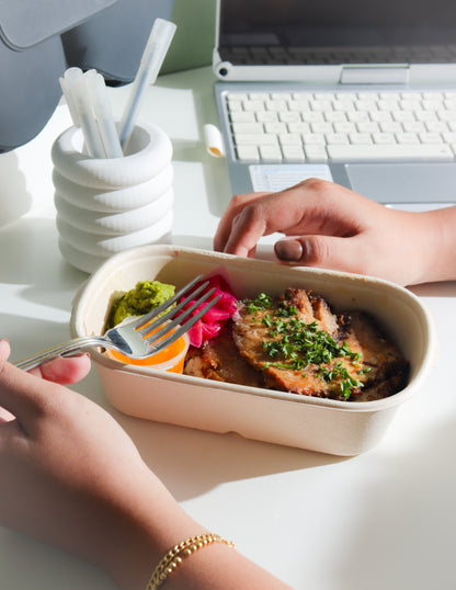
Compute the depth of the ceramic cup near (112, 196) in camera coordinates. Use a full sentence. From the lens, the ceramic cup near (112, 196) is about 585mm away.
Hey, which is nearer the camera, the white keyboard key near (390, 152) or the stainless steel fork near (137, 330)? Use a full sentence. Weighing the white keyboard key near (390, 152) against the stainless steel fork near (137, 330) for camera distance, the nearer is the stainless steel fork.
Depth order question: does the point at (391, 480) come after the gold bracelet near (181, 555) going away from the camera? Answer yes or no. Yes
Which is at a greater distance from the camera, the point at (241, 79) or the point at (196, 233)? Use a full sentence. When the point at (241, 79) and the point at (196, 233) are compared by camera distance, the farther is the point at (241, 79).
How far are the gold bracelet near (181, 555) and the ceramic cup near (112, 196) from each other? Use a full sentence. The direct distance between the gold bracelet near (181, 555) and the ceramic cup near (112, 196) works out to 244mm.
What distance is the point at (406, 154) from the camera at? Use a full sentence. The point at (406, 154) has a depth from the camera of 760mm.
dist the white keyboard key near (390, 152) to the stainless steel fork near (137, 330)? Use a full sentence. The stainless steel fork near (137, 330) lies at a distance from the white keyboard key near (390, 152) of about 333mm.
